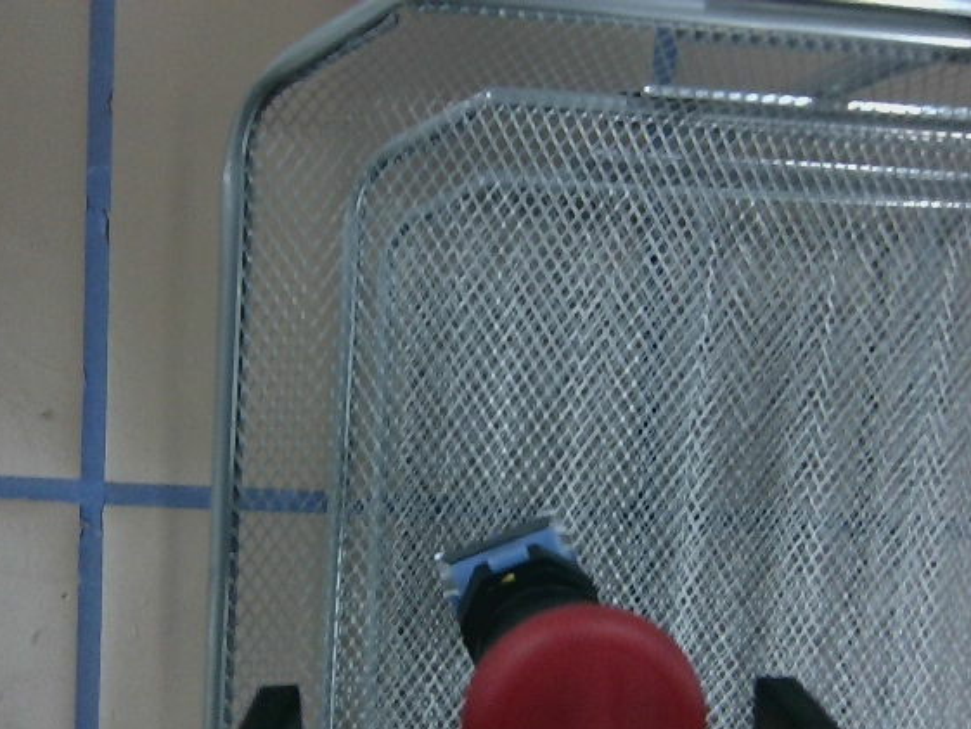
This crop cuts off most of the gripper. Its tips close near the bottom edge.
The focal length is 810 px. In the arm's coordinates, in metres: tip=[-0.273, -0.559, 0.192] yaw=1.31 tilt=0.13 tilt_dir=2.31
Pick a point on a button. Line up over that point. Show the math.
Button: pixel (587, 712)
Spot straight below the gripper: (523, 705)
Offset right in the picture ≈ 0.005 m
Offset up in the picture ≈ 0.013 m
Picture right, in the arm's axes = (cos(yaw), sin(yaw)) = (cos(1.31), sin(1.31)) = (0.258, 0.966)
Picture up, in the arm's axes = (-sin(yaw), cos(yaw)) = (-0.966, 0.258)
Move = offset right · picture right + offset up · picture up = 0.005 · (0.258, 0.966) + 0.013 · (-0.966, 0.258) = (-0.011, 0.008) m
Goal = tip + move = (-0.273, -0.559) + (-0.011, 0.008) = (-0.284, -0.551) m
Distance to move = √((-0.011)² + 0.008²) = 0.014 m
Already lined up (within 0.02 m)? 0.014 < 0.02, so yes
